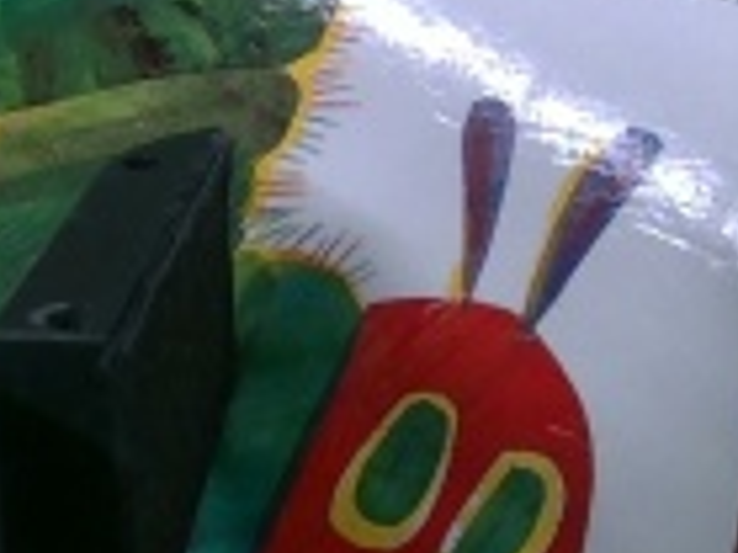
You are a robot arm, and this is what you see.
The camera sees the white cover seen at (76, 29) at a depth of 11.2 cm.
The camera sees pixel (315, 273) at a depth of 10.0 cm.
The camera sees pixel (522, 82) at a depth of 10.5 cm.
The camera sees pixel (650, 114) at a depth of 10.2 cm.
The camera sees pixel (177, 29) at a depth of 11.1 cm.
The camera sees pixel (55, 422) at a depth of 6.6 cm.
